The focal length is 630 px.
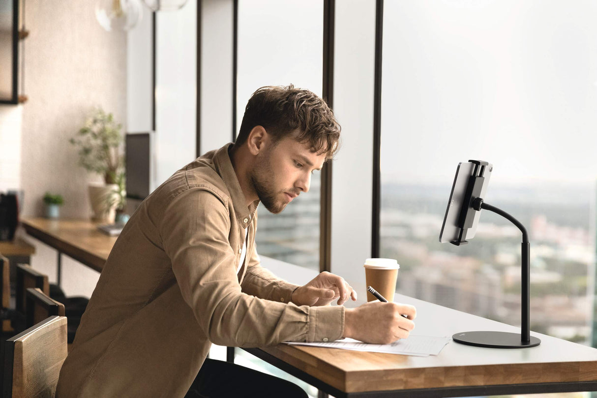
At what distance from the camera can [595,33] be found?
1.84 metres

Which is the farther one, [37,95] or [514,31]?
[37,95]

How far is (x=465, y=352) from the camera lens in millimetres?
1359

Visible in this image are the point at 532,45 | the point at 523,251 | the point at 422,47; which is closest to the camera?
the point at 523,251

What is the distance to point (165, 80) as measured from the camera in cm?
488

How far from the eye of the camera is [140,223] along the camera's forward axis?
4.77 ft

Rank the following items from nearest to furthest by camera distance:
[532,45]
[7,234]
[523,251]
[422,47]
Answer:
[523,251] < [532,45] < [422,47] < [7,234]

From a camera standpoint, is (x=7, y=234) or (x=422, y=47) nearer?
(x=422, y=47)

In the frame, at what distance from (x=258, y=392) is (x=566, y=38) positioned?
140cm

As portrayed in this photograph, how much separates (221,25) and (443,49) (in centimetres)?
204

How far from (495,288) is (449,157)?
1.67 feet

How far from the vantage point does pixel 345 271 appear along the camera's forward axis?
9.04 feet

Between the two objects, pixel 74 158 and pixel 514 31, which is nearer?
pixel 514 31

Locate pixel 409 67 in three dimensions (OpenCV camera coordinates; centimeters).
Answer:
(45, -53, 254)

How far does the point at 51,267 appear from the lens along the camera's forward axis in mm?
4887

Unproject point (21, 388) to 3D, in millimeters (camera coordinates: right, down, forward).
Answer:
(-551, 377, 1252)

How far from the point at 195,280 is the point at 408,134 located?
58.7 inches

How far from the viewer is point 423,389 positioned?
1.21m

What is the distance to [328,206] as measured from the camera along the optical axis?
2.77 meters

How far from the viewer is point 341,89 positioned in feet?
8.98

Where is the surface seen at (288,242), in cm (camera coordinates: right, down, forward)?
(-5, 23, 331)

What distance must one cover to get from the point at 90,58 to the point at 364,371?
442 cm

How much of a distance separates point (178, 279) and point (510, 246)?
127cm
